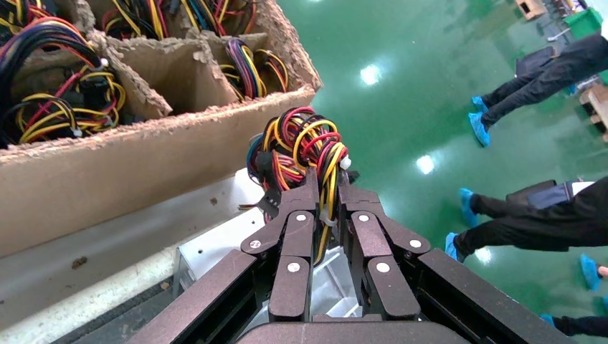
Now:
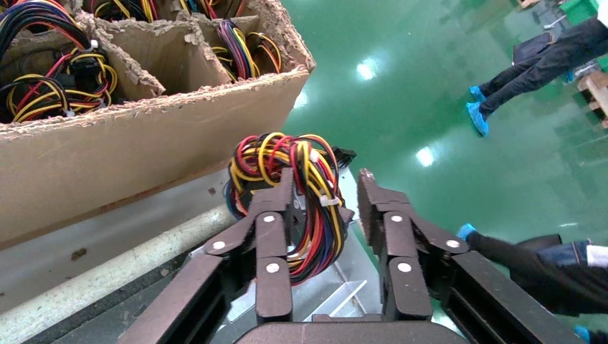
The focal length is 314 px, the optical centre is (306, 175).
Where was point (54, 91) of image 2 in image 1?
[63, 110]
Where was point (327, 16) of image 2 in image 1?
[332, 23]
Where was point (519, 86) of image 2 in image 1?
[521, 98]
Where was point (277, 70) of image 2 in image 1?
[284, 88]
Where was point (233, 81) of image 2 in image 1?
[240, 100]
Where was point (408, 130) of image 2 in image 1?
[409, 139]
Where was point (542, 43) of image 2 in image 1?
[545, 57]
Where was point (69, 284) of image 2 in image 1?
[71, 301]
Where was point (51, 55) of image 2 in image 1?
[62, 72]
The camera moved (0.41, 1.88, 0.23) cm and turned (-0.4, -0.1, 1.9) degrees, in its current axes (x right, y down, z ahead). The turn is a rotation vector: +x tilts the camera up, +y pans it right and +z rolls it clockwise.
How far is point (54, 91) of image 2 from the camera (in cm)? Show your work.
In image 1: (63, 110)
Lens distortion: small
Without the rotation = (63, 110) rotated by (0.4, 0.1, -1.9) degrees = (61, 116)
Disparity in y = 116 - 91 = 25 px
Pixels from centre = 116 - 175 = -59 px
Depth = (focal length * move down - pixels from centre * move ahead) / disparity = (314 * 1.88 - (-59) * 0.23) / 25 = (590.32 - (-13.57)) / 25 = 603.89 / 25 = 24.2 cm
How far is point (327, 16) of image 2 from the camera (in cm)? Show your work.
In image 1: (332, 23)
Lens distortion: small
Without the rotation = (332, 23) rotated by (0.4, 0.1, -1.9) degrees = (328, 19)
Disparity in y = 19 - 16 = 3 px, too small to triangulate
Depth by eye ~ 206.7 cm
